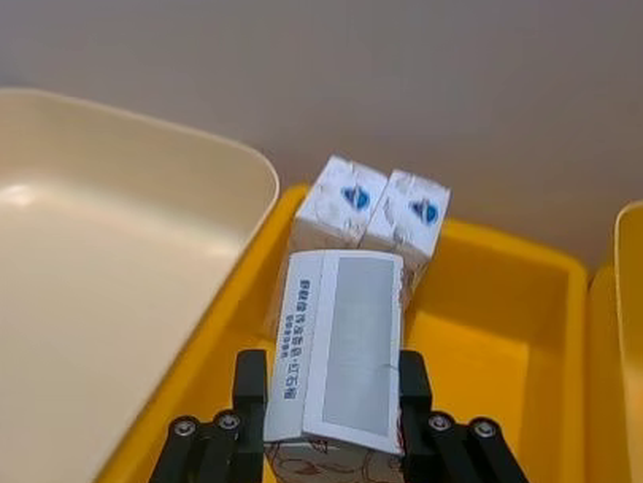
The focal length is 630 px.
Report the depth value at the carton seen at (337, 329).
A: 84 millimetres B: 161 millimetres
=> B
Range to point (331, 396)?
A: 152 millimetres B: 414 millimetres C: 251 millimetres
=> A
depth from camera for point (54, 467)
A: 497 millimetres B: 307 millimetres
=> B
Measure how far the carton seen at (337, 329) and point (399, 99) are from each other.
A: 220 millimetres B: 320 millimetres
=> A
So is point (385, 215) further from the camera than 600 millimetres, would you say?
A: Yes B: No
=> B
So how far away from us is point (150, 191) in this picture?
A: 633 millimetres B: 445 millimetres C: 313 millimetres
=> B
